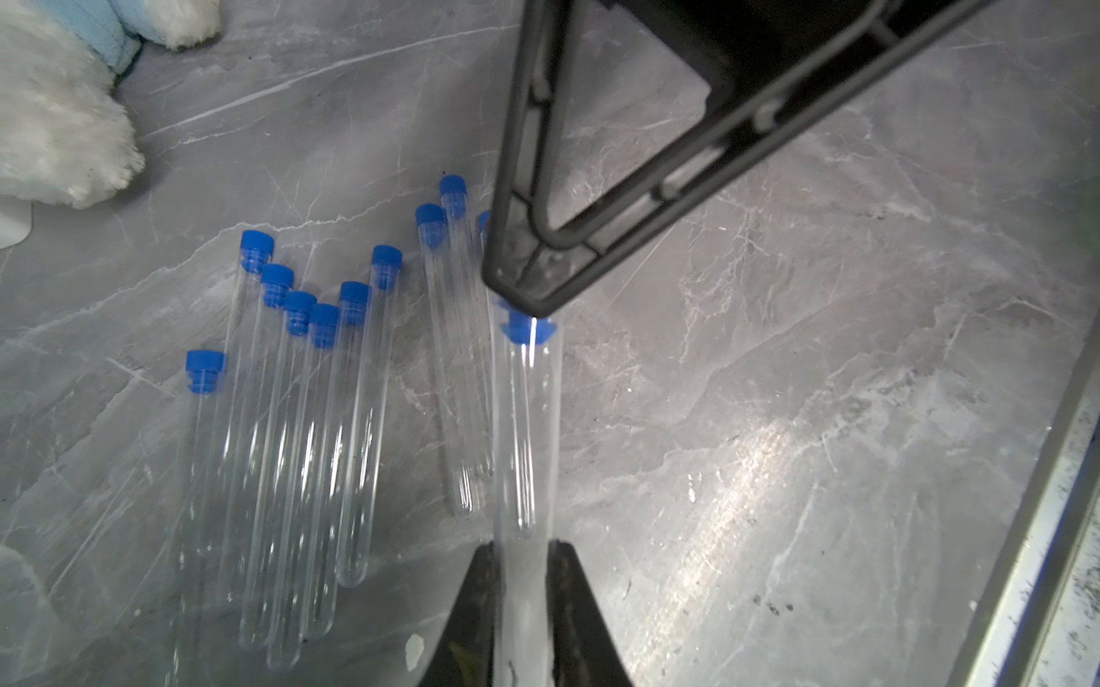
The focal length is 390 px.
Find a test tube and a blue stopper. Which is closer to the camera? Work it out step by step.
Test tube: at (361, 470), depth ≈ 19.4 cm
Blue stopper: at (429, 213), depth ≈ 22.8 cm
Comparison: 19.4 < 22.8
Closer: test tube
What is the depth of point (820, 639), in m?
0.169
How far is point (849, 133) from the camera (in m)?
0.231
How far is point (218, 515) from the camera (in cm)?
19.1
